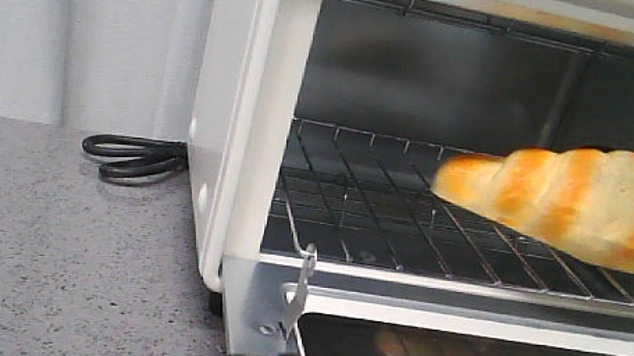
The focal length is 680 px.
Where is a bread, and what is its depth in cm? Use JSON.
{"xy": [605, 209], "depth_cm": 32.6}
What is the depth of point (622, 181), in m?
0.33
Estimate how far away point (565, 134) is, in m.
0.52
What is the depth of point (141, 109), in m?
0.60
